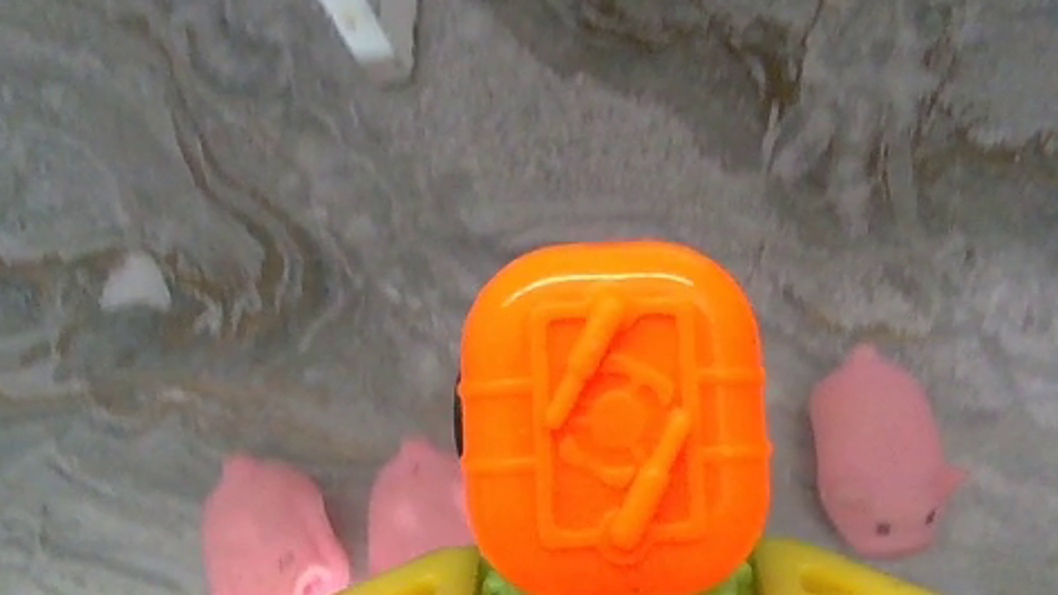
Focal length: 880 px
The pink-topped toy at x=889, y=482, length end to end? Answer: 45mm.
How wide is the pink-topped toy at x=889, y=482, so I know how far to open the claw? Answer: 31mm.
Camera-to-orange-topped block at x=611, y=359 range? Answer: 74mm.
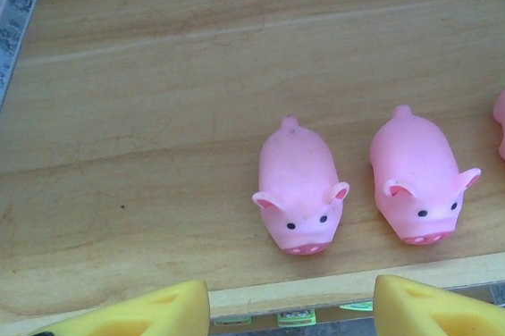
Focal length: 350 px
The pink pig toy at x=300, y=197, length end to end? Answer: 45mm.
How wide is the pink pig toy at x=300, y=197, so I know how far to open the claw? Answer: 30mm.
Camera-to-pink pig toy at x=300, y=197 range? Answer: 118mm.
